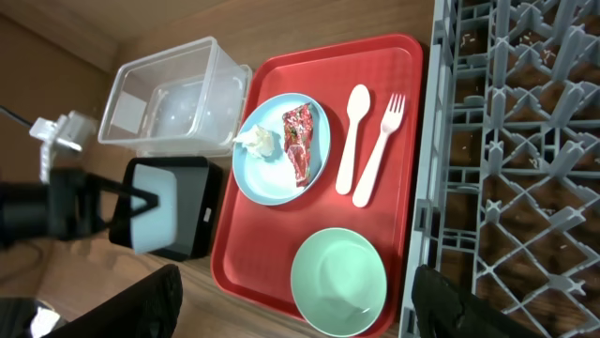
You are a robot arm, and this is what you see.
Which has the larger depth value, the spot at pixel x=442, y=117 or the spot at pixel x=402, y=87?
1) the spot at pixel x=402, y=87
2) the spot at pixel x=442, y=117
1
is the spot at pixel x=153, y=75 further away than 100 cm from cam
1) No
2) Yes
1
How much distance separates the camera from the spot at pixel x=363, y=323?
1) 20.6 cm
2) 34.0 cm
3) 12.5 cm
2
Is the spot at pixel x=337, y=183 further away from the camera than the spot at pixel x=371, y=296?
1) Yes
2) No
1
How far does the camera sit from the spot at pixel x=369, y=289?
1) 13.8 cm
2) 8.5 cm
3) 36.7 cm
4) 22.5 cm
3
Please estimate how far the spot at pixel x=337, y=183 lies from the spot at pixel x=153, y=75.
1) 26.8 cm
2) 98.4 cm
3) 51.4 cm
3
